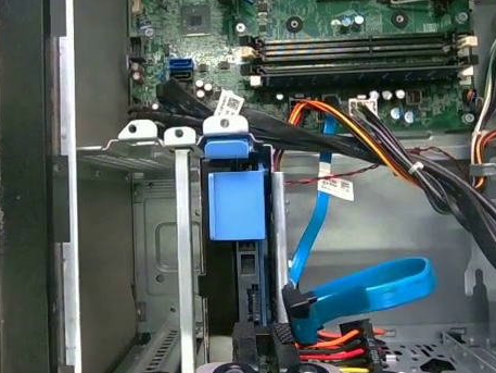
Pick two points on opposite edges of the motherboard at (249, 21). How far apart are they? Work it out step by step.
True size ≈ 24.4 cm
Opposite edges: (130, 21), (471, 21)
Size in pixels = 471 - 130 = 341 px
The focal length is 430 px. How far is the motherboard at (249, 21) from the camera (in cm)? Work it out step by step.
Distance = focal length × true size / size in pixels = 430 × 24.4 / 341 = 30.8 cm
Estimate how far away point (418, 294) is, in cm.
17.0
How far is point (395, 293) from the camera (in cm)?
17.8
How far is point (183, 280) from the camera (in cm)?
16.9
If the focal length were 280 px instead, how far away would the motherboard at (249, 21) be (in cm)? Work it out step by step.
Distance = focal length × true size / size in pixels = 280 × 24.4 / 341 = 20.0 cm
